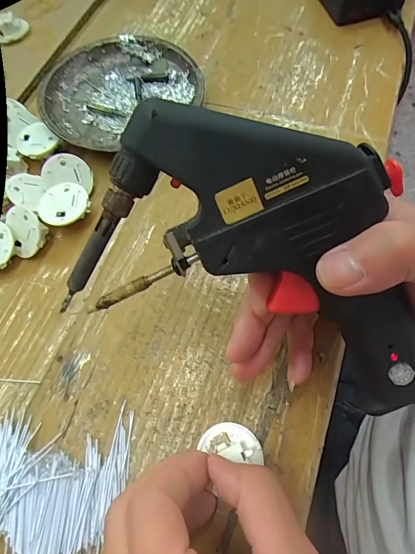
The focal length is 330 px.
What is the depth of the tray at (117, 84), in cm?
31.0
